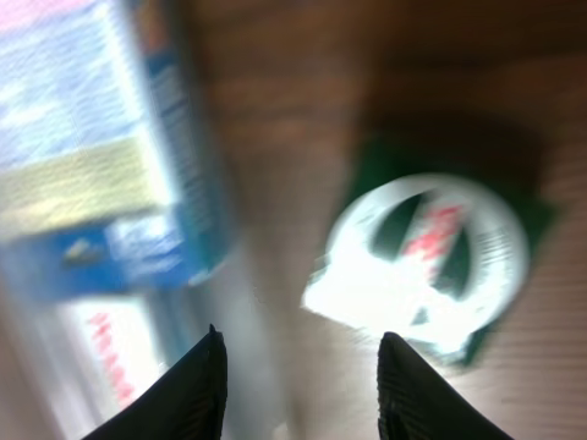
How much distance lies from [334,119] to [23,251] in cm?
18.1

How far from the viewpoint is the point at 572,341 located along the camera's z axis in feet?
0.47

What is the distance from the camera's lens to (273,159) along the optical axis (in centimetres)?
15.6

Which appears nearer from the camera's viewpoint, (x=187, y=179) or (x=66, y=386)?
(x=187, y=179)

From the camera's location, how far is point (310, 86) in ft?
0.47

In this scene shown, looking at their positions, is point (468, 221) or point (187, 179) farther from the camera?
point (187, 179)

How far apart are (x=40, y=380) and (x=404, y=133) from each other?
0.25 meters

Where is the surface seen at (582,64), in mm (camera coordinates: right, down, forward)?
(88, -47, 117)

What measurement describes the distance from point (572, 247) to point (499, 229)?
0.115 ft

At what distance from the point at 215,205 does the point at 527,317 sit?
0.425ft

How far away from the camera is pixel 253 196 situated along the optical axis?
0.535 feet

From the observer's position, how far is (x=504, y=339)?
0.489 feet

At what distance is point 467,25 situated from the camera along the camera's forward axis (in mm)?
123

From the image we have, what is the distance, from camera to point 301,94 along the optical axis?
14.5 centimetres

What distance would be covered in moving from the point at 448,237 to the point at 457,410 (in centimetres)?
6.8

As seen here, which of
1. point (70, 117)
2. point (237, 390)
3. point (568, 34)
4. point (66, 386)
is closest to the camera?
point (568, 34)

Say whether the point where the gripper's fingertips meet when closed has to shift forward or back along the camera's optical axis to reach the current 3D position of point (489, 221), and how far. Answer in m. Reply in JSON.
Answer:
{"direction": "forward", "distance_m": 0.025}

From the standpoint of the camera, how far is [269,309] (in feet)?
0.58

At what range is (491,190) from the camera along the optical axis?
135 millimetres

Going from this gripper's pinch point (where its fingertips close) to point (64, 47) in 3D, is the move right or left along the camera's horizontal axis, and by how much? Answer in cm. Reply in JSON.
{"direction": "left", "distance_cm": 9.0}

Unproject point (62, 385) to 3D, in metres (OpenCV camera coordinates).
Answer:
(-0.137, 0.099, 0.238)

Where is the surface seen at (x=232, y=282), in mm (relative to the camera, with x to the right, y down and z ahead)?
(-27, 28, 179)

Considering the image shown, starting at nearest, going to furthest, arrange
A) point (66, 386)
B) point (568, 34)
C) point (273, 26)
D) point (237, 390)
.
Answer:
point (568, 34) → point (273, 26) → point (237, 390) → point (66, 386)

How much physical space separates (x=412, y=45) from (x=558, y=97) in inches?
1.90

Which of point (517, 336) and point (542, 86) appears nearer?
point (542, 86)

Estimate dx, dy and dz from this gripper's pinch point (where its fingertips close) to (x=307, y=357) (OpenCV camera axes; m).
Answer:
(0.005, 0.028, 0.084)

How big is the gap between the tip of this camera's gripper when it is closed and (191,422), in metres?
0.03
